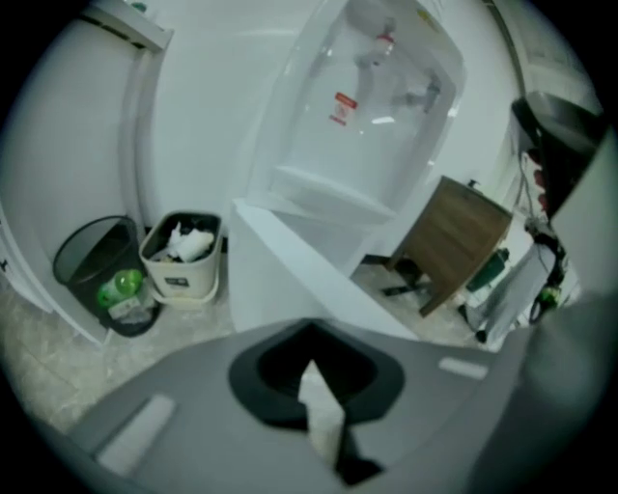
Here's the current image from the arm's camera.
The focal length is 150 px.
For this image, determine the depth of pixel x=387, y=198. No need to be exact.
10 in.
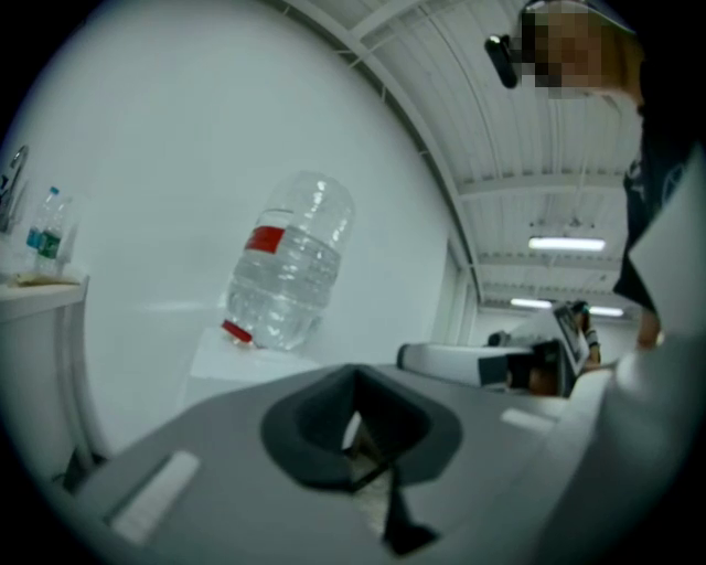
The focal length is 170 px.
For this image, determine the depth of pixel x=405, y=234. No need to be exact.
50 in.
